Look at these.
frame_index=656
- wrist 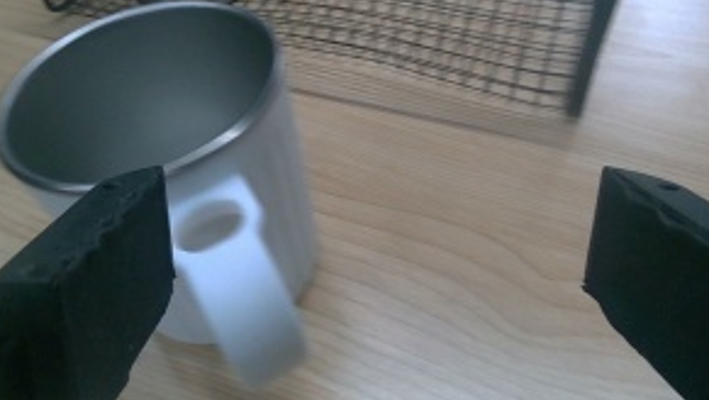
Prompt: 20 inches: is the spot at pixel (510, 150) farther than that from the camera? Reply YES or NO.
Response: NO

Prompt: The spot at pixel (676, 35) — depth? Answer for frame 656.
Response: 11.8 inches

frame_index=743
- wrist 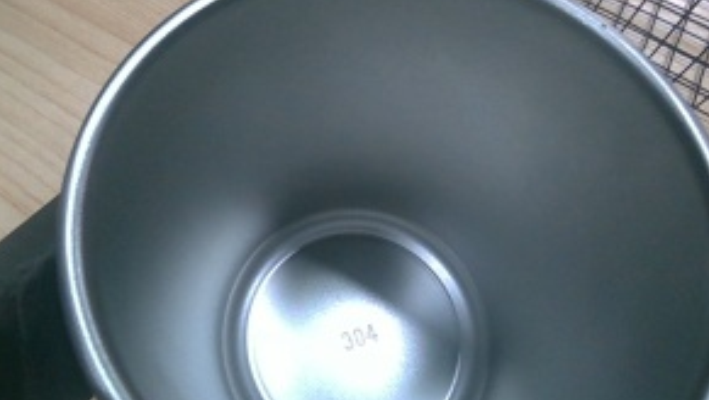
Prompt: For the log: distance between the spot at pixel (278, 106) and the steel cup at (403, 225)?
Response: 1.7 inches

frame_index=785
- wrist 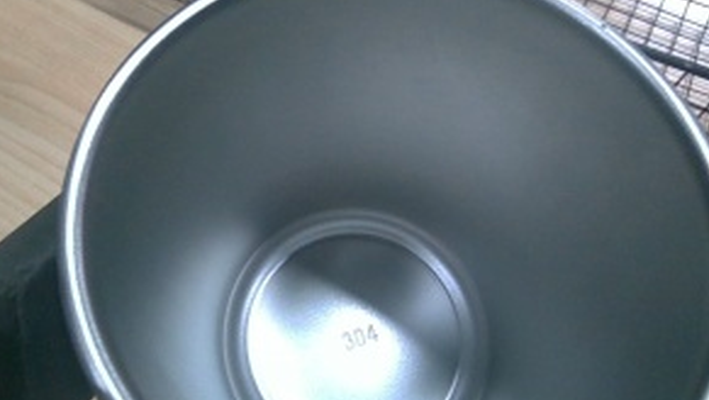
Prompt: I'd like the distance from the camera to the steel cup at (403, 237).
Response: 4.7 inches

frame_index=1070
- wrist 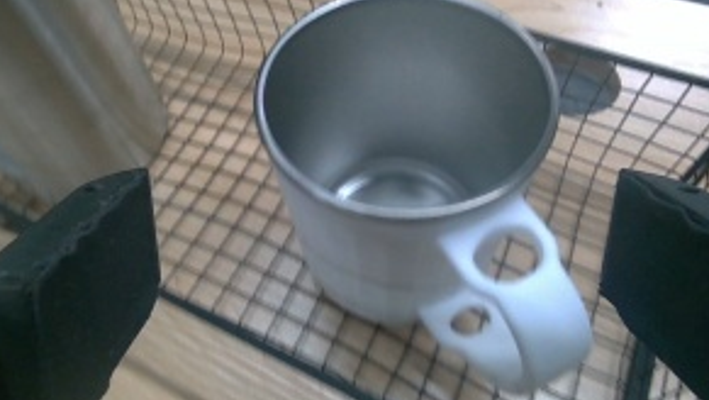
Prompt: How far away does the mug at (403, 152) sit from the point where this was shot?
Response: 9.6 inches

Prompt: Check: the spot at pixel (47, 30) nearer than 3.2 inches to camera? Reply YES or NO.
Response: NO

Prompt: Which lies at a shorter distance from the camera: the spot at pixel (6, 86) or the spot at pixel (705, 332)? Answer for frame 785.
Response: The spot at pixel (705, 332)

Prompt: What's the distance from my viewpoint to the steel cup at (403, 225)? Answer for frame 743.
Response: 4.7 inches

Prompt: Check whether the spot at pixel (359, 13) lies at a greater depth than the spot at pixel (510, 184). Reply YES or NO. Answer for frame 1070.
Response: YES

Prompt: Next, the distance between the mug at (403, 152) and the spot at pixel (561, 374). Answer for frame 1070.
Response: 5.0 inches

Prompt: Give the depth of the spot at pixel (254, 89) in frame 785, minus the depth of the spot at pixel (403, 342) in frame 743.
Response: -0.9 inches

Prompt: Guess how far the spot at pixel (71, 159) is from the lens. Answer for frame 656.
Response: 6.7 inches

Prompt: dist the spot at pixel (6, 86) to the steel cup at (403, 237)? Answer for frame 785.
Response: 10.3 inches

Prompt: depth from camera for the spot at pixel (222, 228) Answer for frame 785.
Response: 3.9 inches

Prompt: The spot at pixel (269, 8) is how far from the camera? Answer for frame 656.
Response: 14.1 inches

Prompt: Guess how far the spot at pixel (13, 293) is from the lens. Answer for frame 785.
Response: 2.3 inches

